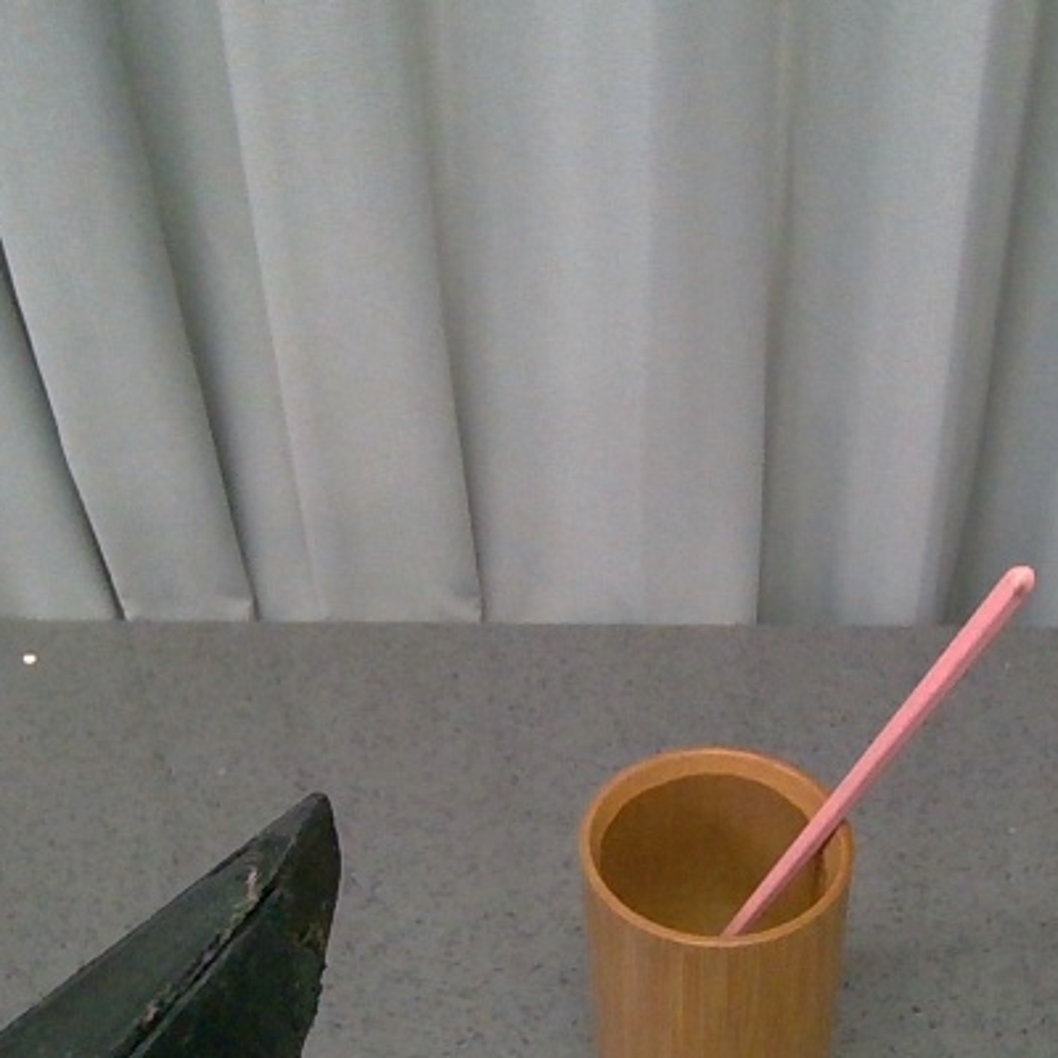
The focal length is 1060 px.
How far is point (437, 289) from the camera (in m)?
0.554
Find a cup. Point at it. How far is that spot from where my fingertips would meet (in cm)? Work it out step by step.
Where the fingertips would meet: at (745, 823), depth ≈ 10.0 cm
Cup: at (710, 1024), depth ≈ 29.2 cm
Ahead = object depth − fingertip depth = 29.2 − 10.0 = 19.2 cm
Right of the fingertips ≈ 0.5 cm
Down from the fingertips ≈ 9.9 cm
Distance = √(ahead² + right² + down²) = √(19.2² + 0.5² + 9.9²) = 21.6 cm
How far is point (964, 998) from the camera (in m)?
0.412
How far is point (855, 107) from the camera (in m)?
0.528
